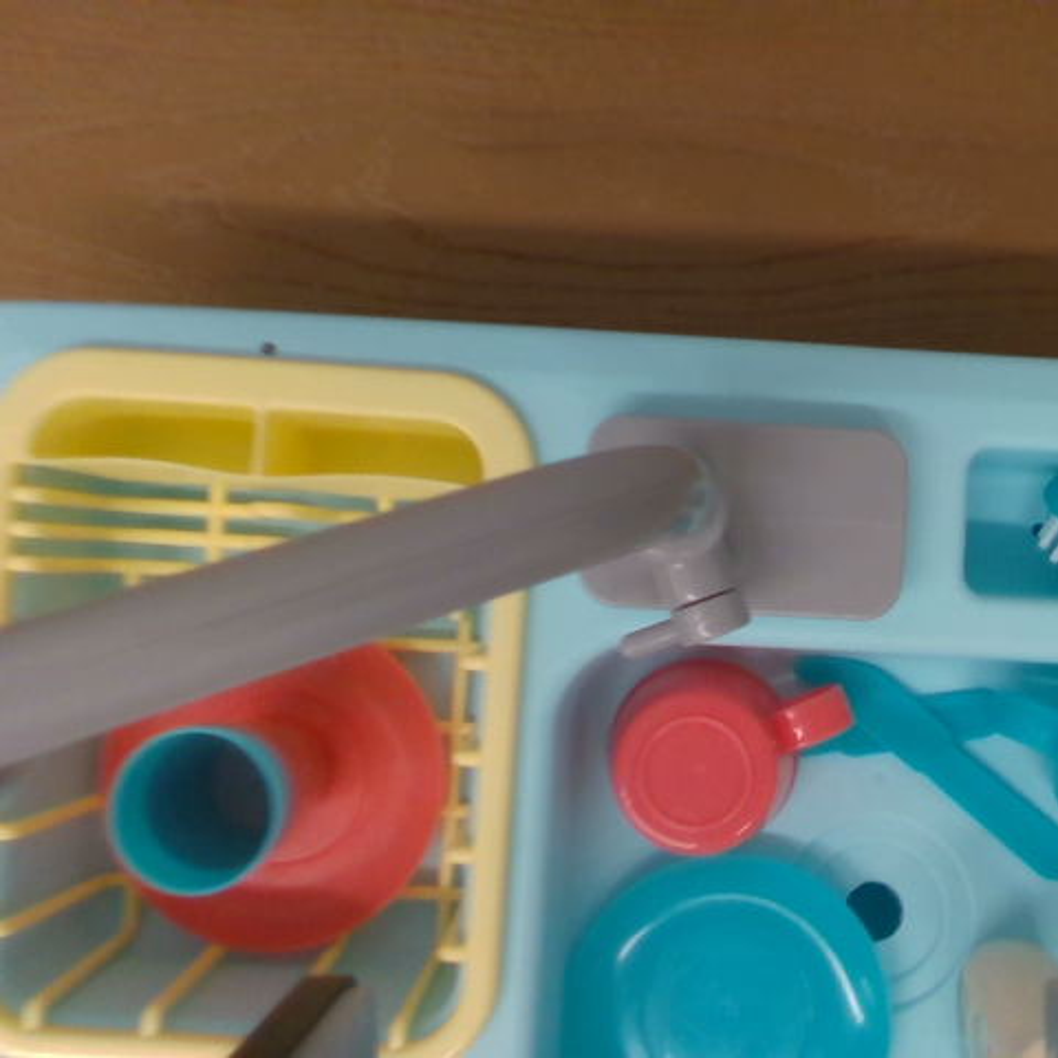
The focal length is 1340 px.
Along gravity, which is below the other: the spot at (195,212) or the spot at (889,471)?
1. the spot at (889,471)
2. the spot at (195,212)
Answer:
2
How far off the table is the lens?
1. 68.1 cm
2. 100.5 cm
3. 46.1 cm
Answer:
3
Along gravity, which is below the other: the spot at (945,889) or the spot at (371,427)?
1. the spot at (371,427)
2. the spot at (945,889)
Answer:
2
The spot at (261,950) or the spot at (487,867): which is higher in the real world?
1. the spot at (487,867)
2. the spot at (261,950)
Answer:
1
